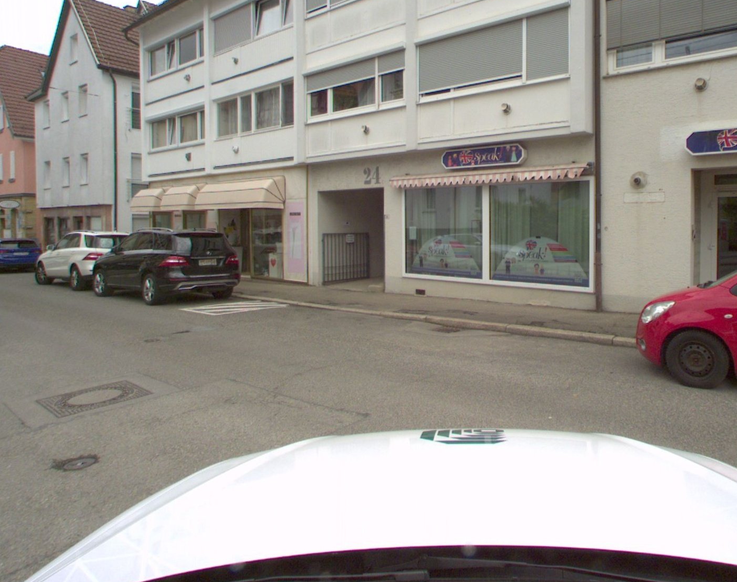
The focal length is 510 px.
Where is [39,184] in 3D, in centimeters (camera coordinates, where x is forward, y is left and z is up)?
(3088, 1754, 591)

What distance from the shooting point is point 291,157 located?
1478cm

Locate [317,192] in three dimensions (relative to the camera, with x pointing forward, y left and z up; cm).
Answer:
(1448, 133, 273)

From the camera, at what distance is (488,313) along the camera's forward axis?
31.5 feet

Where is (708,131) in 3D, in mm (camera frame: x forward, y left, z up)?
(7181, -5425, 2493)

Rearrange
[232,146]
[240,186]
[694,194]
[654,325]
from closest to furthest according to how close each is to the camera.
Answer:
[654,325] → [694,194] → [240,186] → [232,146]

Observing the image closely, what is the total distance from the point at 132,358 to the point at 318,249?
7653 mm

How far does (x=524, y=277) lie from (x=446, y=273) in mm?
2037

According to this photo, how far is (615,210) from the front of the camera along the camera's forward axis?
858 cm

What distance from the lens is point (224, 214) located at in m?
18.2

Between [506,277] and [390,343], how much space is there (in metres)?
3.85

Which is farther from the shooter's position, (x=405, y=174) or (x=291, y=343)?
(x=405, y=174)

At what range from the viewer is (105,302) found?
14.0 metres

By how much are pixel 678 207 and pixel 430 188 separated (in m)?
5.36

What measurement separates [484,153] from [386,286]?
4247mm

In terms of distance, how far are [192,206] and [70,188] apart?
1289cm

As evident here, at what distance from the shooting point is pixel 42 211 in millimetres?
30991

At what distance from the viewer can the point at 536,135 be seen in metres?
9.13

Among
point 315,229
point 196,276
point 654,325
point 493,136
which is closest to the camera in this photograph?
point 654,325

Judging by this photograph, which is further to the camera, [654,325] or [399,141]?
[399,141]

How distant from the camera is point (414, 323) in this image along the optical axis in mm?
9661

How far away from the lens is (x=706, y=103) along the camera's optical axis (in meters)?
7.29

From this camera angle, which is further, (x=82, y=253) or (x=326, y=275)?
(x=82, y=253)
